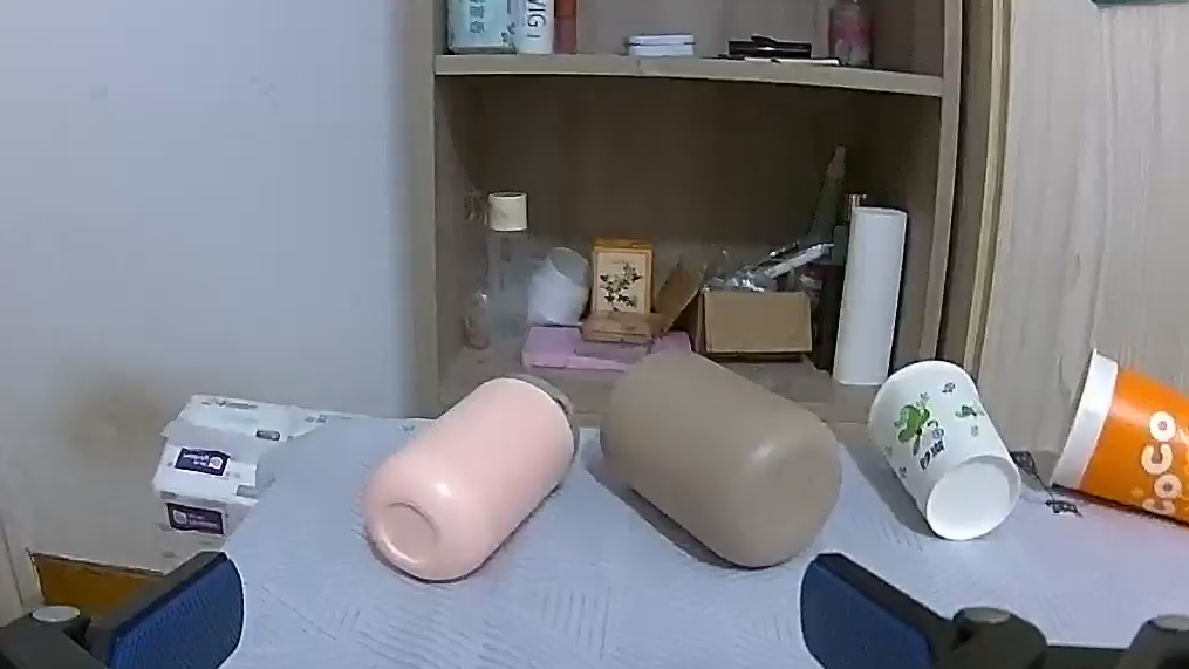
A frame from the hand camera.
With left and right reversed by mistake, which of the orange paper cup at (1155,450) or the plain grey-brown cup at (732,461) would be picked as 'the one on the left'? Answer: the orange paper cup
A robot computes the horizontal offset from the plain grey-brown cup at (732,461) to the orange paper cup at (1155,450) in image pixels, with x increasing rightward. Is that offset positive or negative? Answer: positive
